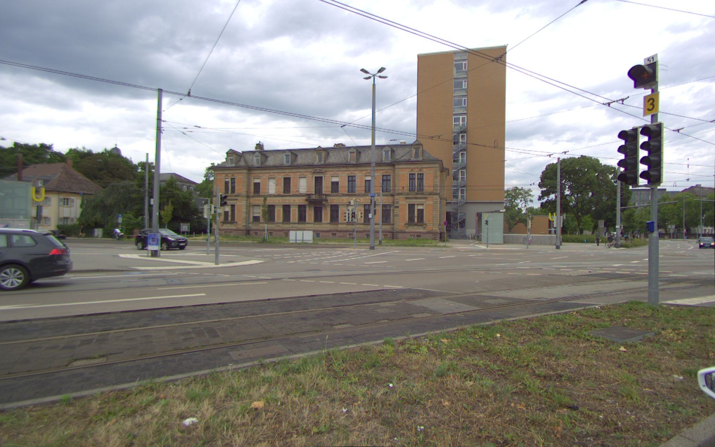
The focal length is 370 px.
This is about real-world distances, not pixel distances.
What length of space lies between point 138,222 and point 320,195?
94.4 feet

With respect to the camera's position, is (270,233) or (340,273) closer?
(340,273)

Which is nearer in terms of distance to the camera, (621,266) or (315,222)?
(621,266)

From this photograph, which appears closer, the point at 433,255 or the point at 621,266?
the point at 621,266

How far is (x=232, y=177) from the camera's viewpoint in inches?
2306

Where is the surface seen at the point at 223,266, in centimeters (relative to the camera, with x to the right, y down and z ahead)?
(-561, 159, 1506)

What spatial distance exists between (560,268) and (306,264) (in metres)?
10.3

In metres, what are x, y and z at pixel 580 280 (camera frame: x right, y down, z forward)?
(6.86, 1.64, 11.43)

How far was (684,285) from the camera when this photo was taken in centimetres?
1084

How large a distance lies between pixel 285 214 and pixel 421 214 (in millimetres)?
21123

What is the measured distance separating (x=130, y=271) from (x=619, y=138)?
47.4 feet

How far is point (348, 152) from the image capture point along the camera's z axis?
54.5m

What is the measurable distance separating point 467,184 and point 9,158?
89643 millimetres

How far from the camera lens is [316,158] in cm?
5645

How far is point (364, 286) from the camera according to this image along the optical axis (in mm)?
9251

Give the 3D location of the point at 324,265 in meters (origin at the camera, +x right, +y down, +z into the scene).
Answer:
(-1.50, 1.59, 15.34)

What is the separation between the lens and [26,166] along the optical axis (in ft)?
222

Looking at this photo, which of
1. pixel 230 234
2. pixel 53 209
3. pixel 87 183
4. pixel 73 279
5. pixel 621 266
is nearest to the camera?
pixel 73 279

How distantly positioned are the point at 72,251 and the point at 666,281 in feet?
56.9

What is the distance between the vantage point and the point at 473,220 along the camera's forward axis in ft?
249

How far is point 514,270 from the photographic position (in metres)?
14.3

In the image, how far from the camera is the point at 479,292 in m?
9.06

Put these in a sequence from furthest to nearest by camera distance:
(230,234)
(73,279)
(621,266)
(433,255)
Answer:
1. (230,234)
2. (433,255)
3. (621,266)
4. (73,279)
